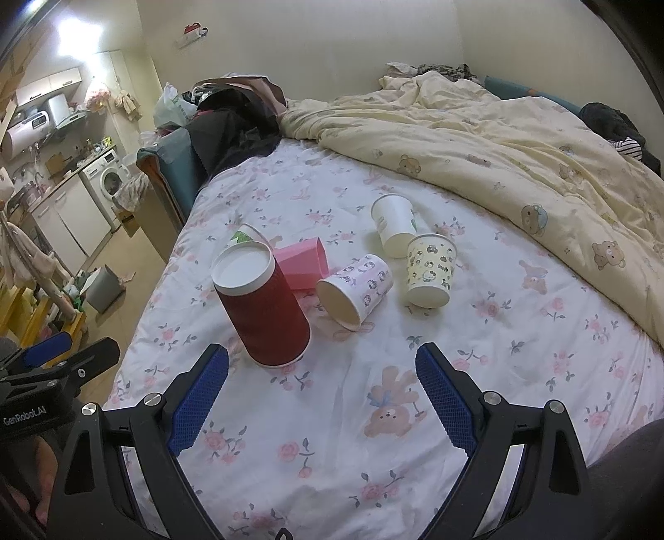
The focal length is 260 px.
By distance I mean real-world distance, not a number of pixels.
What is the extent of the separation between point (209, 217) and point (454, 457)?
0.598 m

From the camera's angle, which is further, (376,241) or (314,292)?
(376,241)

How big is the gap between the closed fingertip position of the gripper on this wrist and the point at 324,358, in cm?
15.7

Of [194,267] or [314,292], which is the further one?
[194,267]

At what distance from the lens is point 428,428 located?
189 millimetres

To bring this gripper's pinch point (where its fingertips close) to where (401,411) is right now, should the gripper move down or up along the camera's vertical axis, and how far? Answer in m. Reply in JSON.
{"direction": "down", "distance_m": 0.093}

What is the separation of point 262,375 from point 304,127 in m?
0.815

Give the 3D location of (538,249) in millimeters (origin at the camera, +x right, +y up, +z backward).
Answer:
(345, 43, -296)

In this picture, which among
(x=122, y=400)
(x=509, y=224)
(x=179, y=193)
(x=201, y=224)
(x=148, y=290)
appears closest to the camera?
(x=122, y=400)

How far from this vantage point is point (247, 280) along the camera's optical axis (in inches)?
8.01

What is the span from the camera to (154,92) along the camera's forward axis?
82.19 inches

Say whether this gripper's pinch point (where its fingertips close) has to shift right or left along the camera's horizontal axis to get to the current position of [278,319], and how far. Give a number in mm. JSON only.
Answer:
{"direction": "left", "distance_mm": 42}

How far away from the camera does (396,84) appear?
3.265 ft

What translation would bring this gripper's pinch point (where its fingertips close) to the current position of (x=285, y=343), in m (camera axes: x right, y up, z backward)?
(-0.039, -0.034, -0.130)

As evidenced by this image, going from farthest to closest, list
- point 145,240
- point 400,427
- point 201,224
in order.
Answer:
point 145,240, point 201,224, point 400,427

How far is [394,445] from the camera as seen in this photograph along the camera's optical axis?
18.5cm

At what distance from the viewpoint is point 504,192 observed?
0.331 metres

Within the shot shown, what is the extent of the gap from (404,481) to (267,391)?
0.556ft

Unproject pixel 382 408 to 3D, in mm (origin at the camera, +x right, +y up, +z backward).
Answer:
(58, -127, -218)

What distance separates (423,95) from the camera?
84.2 cm

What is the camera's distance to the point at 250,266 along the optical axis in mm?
215

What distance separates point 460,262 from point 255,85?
4.255 ft

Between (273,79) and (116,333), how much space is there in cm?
170.8

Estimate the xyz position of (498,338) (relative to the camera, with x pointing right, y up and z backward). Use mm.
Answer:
(205, -71, -238)

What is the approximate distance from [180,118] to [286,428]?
1286mm

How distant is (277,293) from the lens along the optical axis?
0.225 m
